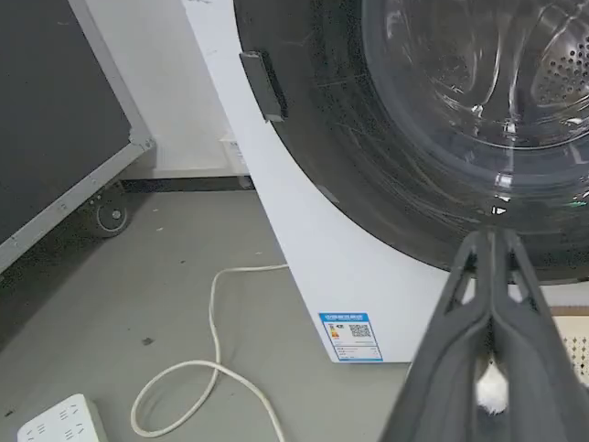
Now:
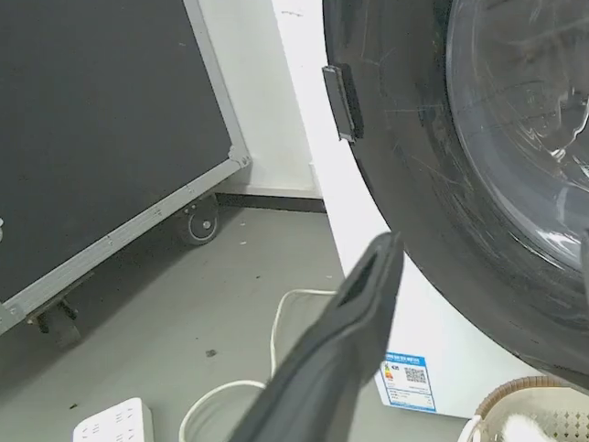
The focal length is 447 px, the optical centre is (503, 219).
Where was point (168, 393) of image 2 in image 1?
[111, 385]
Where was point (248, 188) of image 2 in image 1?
[155, 171]
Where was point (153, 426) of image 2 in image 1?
[101, 418]
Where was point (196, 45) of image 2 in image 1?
[76, 23]
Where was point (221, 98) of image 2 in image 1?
[113, 79]
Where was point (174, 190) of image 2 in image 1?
[75, 182]
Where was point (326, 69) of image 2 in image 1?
[245, 54]
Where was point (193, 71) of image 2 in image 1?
[77, 52]
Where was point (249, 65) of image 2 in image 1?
[139, 41]
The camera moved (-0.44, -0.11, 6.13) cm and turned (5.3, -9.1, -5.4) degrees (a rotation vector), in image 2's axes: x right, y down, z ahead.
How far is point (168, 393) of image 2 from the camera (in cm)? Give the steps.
Same point in image 1: (111, 385)
Lens distortion: too large to triangulate
Depth by eye ≈ 71.4 cm
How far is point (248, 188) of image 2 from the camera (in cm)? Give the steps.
Same point in image 1: (155, 171)
Lens distortion: too large to triangulate
Depth by eye ≈ 122.0 cm
